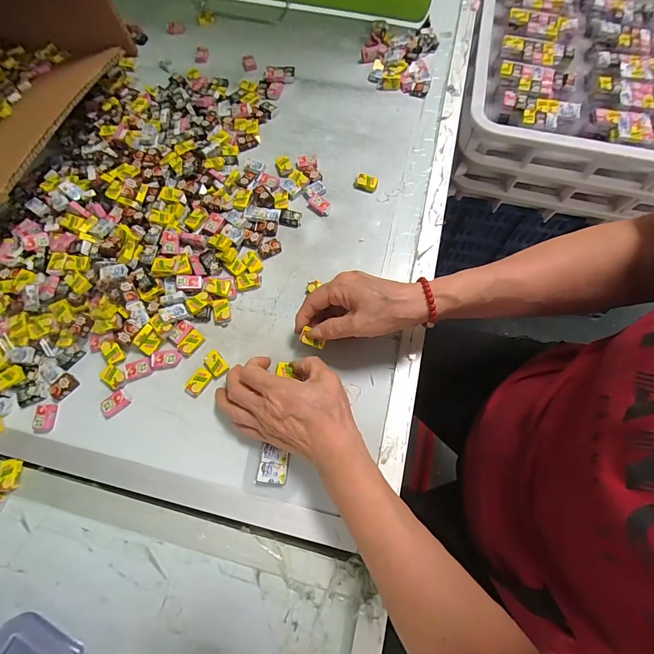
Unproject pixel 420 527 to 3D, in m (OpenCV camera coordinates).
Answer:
(0.069, 0.148, 0.262)

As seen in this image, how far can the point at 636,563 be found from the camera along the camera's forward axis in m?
0.182

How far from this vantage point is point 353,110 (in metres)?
0.511

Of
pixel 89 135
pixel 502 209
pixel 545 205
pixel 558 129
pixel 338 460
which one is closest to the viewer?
pixel 338 460

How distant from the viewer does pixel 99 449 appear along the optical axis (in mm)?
356

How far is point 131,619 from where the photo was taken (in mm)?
306

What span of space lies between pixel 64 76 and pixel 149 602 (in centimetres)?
69.9

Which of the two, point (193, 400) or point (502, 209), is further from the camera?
point (502, 209)

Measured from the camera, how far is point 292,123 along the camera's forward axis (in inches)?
19.72

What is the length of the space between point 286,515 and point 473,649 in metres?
0.173

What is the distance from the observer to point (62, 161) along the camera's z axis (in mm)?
483

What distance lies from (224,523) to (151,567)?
0.072 m

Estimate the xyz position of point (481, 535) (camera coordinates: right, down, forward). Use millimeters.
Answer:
(157, 212, 360)

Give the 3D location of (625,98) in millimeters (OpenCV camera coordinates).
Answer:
(494, -377, 585)

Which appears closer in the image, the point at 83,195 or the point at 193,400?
the point at 193,400

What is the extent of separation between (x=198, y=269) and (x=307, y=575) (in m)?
0.328

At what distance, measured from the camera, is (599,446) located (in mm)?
221

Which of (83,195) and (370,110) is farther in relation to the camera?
(370,110)

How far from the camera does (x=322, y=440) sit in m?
0.291

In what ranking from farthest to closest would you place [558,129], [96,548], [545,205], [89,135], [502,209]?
1. [502,209]
2. [545,205]
3. [558,129]
4. [89,135]
5. [96,548]

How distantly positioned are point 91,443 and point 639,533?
0.437 metres

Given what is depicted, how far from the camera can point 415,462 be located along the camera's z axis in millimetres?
1020

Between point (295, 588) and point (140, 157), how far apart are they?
0.513 meters
